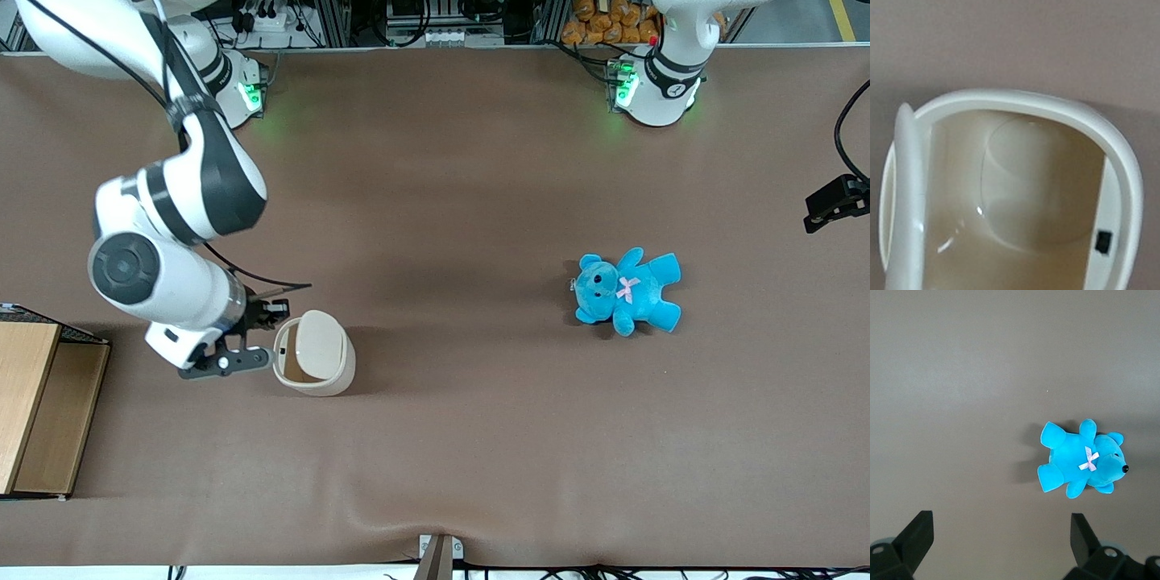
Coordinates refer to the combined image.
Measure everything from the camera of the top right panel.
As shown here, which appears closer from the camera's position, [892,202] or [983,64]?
[892,202]

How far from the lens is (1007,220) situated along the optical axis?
1.269 ft

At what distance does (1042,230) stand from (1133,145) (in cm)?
9.5

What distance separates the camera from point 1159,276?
0.377m

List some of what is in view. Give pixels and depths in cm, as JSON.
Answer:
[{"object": "lid", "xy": [901, 277], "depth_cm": 26.8}]

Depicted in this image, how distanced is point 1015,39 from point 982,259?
161 mm

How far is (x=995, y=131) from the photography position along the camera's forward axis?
14.76 inches

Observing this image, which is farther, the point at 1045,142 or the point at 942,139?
the point at 1045,142

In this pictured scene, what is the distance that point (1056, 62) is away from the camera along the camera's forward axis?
0.376 m

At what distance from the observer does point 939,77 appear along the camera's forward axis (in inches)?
15.59

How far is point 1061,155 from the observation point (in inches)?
14.59

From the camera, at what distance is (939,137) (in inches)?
10.92

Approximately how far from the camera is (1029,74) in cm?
38.1

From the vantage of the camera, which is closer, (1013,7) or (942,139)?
(942,139)

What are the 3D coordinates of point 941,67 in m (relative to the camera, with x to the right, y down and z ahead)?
(-0.053, -0.057, 0.395)

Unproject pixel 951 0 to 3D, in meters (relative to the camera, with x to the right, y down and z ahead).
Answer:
(-0.044, -0.103, 0.388)

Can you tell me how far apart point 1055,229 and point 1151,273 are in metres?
0.085

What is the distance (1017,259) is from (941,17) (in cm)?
18.7
